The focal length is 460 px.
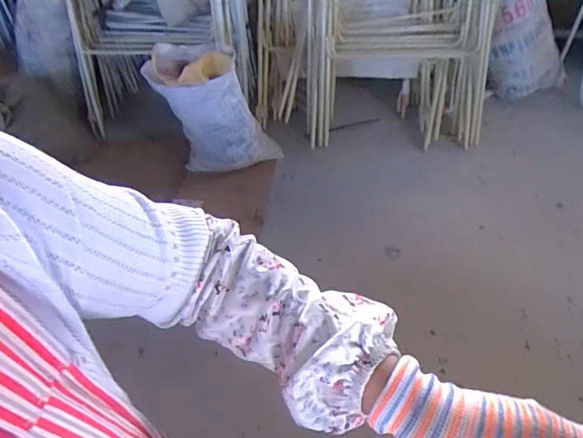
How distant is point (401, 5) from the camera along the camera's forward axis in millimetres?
2281

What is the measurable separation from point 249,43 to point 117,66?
2.168 ft

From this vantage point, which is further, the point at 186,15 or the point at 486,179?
the point at 186,15

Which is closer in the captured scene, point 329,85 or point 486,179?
point 486,179

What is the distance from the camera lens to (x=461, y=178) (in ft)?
6.207

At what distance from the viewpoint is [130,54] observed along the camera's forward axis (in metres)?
2.211

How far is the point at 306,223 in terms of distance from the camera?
1987 mm

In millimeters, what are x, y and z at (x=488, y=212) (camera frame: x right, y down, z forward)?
(788, -26, 1820)

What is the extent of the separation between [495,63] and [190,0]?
1.489 metres

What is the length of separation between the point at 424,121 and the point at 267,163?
782 millimetres

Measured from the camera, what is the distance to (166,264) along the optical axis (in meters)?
0.301

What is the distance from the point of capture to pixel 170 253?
1.004 ft

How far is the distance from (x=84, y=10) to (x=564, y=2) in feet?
7.693

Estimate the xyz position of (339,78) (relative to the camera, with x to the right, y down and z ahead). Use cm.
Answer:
(23.2, -68.2, 220.9)

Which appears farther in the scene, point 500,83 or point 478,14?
point 500,83

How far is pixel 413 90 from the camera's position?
2.194 meters

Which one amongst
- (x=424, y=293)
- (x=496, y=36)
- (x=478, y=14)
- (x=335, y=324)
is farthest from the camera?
(x=496, y=36)

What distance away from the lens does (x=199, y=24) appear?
2216mm

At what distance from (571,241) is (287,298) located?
180.5 centimetres

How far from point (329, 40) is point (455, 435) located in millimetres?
2037

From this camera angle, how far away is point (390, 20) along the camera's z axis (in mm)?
2177

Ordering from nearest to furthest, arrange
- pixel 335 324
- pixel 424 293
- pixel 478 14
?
1. pixel 335 324
2. pixel 424 293
3. pixel 478 14

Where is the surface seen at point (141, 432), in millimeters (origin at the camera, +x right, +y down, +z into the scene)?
(-90, 128, 274)
